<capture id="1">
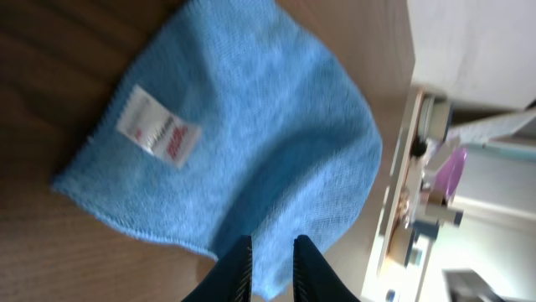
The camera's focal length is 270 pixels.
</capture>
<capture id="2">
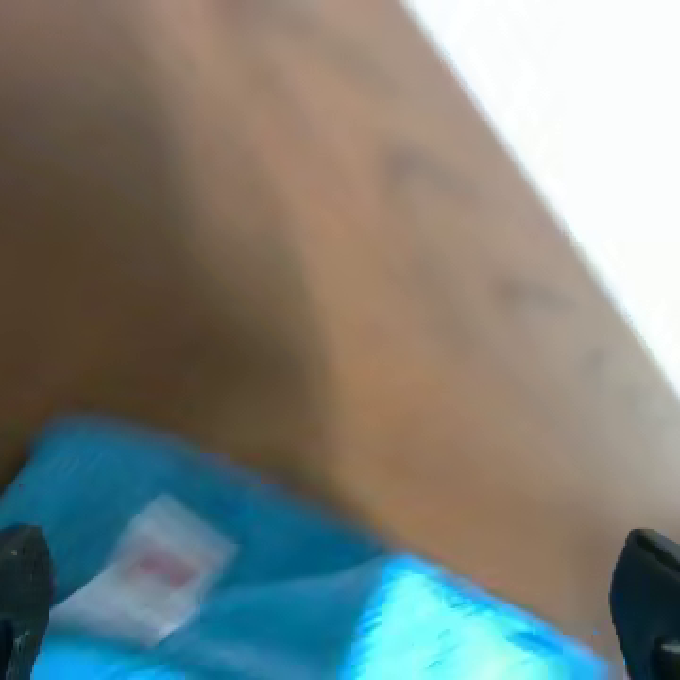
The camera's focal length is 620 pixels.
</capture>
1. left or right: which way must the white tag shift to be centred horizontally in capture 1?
Right
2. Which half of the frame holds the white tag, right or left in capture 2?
Left
